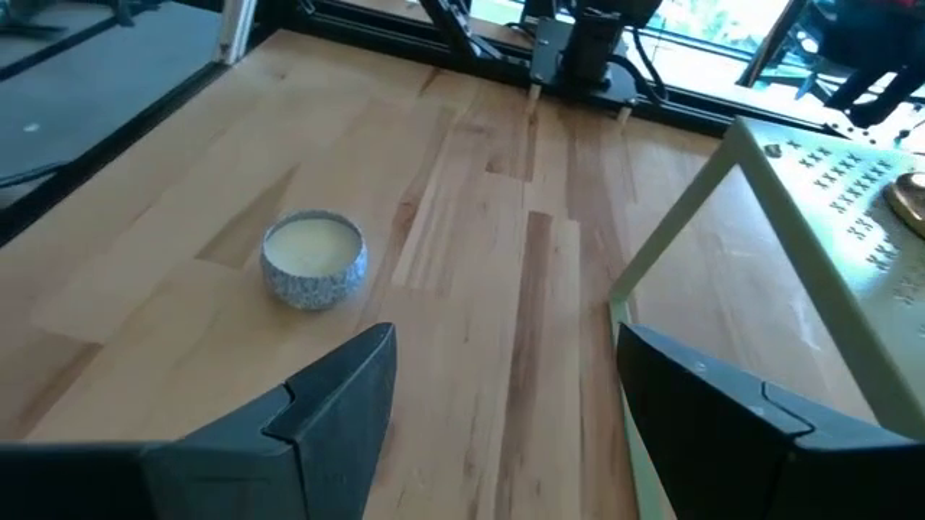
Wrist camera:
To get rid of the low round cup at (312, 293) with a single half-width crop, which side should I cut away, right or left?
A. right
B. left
B. left
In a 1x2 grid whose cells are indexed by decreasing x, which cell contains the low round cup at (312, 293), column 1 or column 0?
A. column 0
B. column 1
B. column 1
